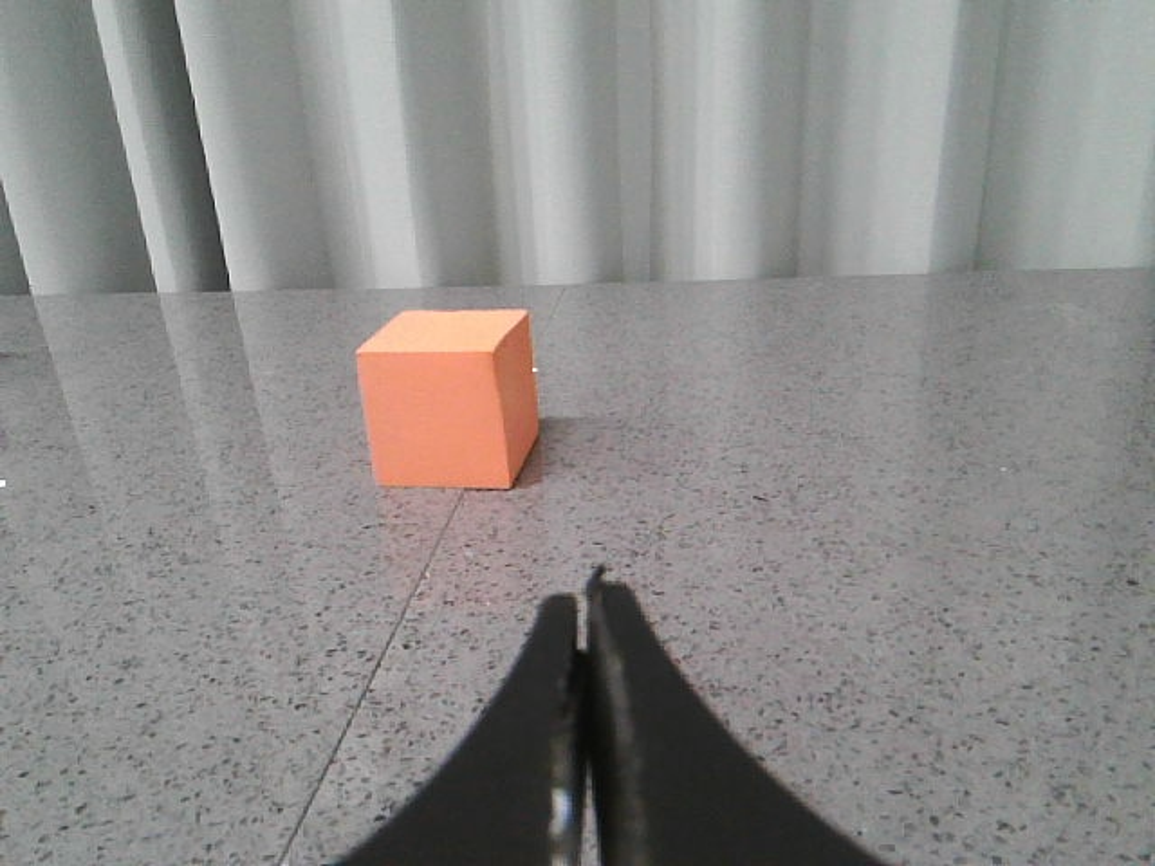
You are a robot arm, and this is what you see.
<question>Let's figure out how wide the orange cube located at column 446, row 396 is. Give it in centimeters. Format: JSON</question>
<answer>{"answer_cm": 8.0}</answer>
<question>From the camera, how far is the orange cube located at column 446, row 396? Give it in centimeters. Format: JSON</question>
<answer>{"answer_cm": 36.5}</answer>
